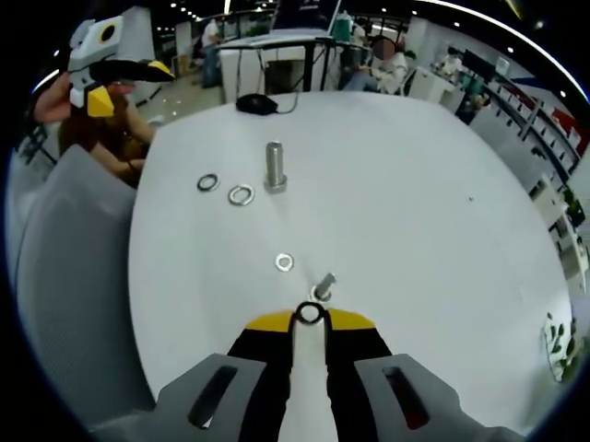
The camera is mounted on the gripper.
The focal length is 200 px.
**What is the distance between the camera and the held washer at [311, 313] (centimeters)? Round it. Spell it out.**
Seventeen centimetres.

**Tell me the distance from the viewpoint to point [397, 353]. Measure in centimeters. Round it. Spell it out.**
Fifteen centimetres.

**How far back from the lens is point [445, 299] (centimeters)? Round it. Spell it out.**
Nineteen centimetres.

**How far back is point [292, 84] relative to point [150, 243], as seen by the camera (centimeters)? Round it. Spell it out.**
One hundred fifty-nine centimetres.

**Looking at this photo, is point [176, 130] farther from the camera than point [384, 274]? Yes or no?**
Yes.

